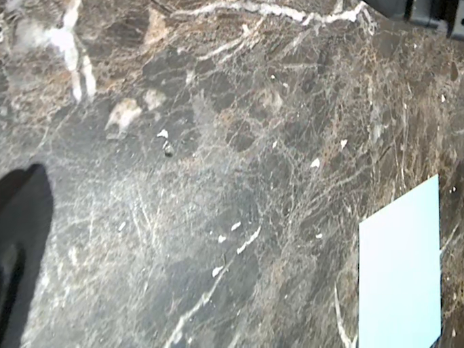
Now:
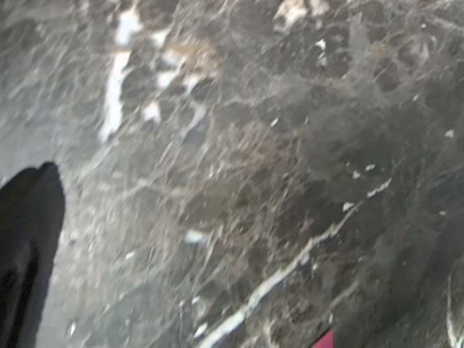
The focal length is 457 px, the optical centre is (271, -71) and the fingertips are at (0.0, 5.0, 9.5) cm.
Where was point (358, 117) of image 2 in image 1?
[216, 185]
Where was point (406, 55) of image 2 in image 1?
[259, 110]
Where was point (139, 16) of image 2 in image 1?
out of view
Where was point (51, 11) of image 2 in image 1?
out of view
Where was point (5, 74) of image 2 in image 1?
out of view
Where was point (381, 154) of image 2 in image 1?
[246, 209]
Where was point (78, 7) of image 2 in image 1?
out of view
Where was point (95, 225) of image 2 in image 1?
out of view
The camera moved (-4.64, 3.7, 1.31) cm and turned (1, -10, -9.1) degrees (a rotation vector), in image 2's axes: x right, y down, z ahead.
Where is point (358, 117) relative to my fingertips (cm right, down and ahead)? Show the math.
Same point in image 1: (216, 185)
Lens distortion: small
Corrected for the turn = (216, 185) rotated by (-1, 10, 9.1) degrees = (255, 186)
Disparity in x = 255 − 358 = -103 px
Pixels from centre = 255 − 271 = -16 px
Depth = (focal length × move right − pixels from centre × move ahead) / disparity = (457 × (-4.64) − (-16) × 1.31) / (-103) = (-2120.48 − (-20.96)) / (-103) = -2099.52 / (-103) = 20.4 cm
Right of the camera ≈ 3.9 cm
Down from the camera ≈ 7.9 cm
From the fingertips = (right, down, depth) − fingertips = (3.9, 7.9, 20.4) − (0.0, 5.0, 9.5) = (3.9, 2.9, 10.9) cm
Between the fingers? no
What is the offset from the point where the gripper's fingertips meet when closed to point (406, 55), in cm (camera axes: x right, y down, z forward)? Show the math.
Same point in image 1: (259, 110)
Lens distortion: small
Corrected for the turn = (259, 110) rotated by (-1, 10, 9.1) degrees = (309, 122)
Disparity in x = 309 − 406 = -97 px
Pixels from centre = 309 − 271 = 38 px
Depth = (focal length × move right − pixels from centre × move ahead) / disparity = (457 × (-4.64) − 38 × 1.31) / (-97) = (-2120.48 − 49.78) / (-97) = -2170.26 / (-97) = 22.4 cm
Right of the camera ≈ 6.7 cm
Down from the camera ≈ 5.8 cm
From the fingertips = (right, down, depth) − fingertips = (6.7, 5.8, 22.4) − (0.0, 5.0, 9.5) = (6.7, 0.8, 12.9) cm
Between the fingers? no
